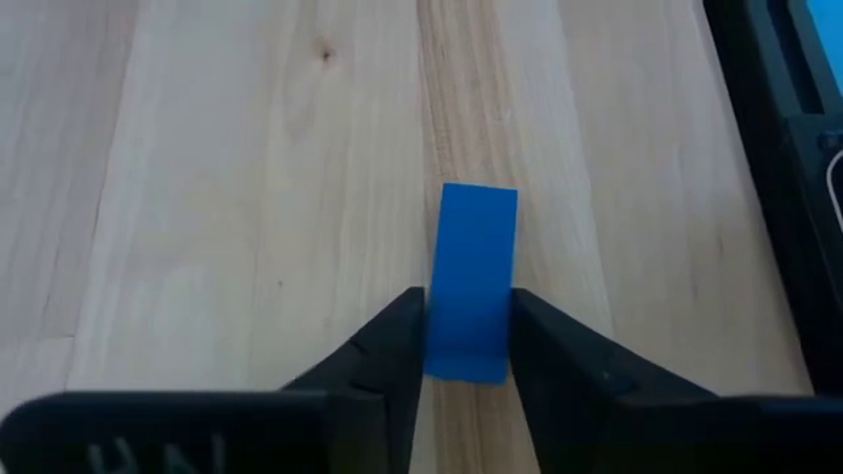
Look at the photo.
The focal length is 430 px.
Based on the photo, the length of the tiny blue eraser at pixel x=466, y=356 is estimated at 2 inches.
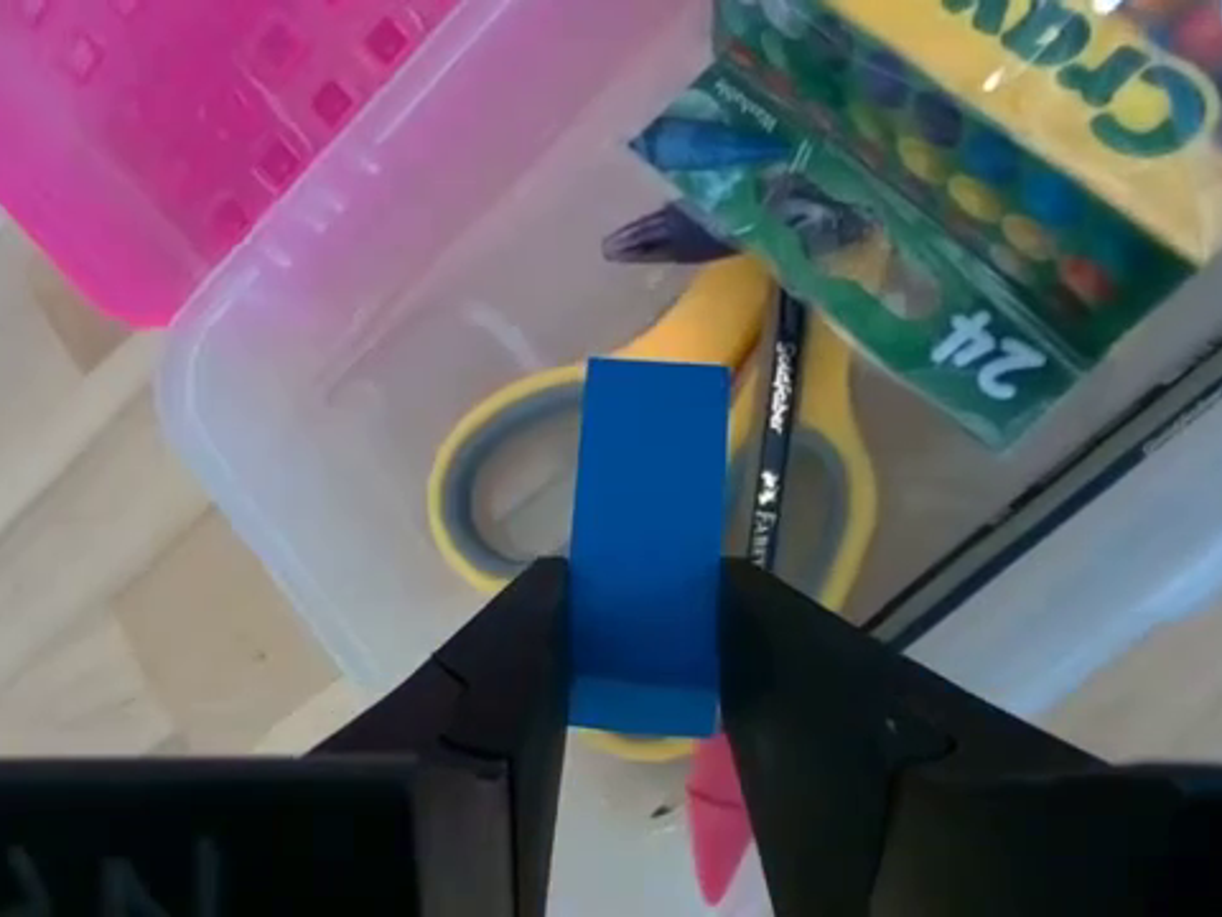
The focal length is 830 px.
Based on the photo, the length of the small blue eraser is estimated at 2 inches.
